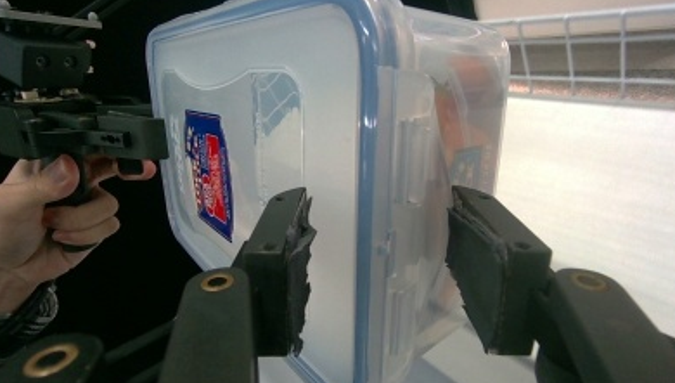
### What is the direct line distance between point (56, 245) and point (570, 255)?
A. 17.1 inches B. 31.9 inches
A

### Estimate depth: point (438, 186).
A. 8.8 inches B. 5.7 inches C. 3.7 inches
C

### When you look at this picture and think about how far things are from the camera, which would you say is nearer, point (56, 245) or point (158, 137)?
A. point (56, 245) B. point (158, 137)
B

